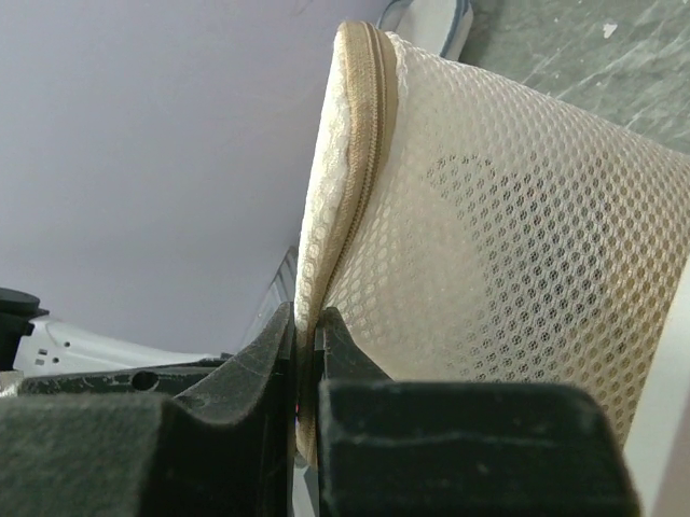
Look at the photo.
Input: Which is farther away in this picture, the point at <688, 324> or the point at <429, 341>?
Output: The point at <429, 341>
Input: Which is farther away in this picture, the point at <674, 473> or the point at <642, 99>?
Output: The point at <642, 99>
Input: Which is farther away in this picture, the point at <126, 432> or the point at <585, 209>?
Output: The point at <585, 209>
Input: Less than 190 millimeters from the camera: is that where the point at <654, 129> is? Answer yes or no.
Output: No
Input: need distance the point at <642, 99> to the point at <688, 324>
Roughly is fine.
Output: Approx. 299 millimeters
